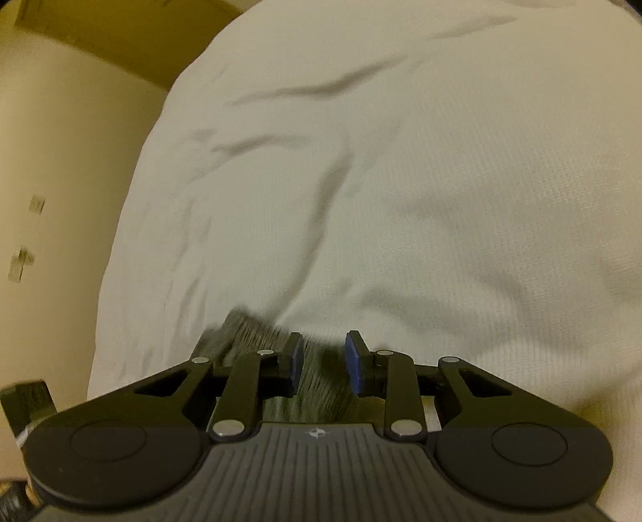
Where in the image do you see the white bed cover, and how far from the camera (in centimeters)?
[401,181], 15.1 centimeters

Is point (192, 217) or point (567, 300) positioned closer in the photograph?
point (567, 300)

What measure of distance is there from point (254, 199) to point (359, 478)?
231 mm

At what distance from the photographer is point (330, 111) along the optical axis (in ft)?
0.665

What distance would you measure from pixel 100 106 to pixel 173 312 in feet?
6.805

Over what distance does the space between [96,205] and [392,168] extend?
195.6 cm

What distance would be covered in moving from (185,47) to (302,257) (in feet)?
6.630

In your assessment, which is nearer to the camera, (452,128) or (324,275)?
(452,128)

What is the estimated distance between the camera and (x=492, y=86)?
116 millimetres

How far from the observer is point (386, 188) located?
0.518ft

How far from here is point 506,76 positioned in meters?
0.110

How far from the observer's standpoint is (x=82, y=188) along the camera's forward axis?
139.7 cm

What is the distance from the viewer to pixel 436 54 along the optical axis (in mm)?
143

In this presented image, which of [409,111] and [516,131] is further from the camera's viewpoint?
[409,111]

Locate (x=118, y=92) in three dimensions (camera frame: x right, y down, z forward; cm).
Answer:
(-141.1, -128.9, 150.0)

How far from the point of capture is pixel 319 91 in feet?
0.711

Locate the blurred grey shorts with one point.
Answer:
(249, 325)

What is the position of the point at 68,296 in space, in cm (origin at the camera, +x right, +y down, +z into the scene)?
(-139.3, 12.7, 125.6)

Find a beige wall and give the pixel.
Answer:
(60, 161)

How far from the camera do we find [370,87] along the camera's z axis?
17.9 centimetres
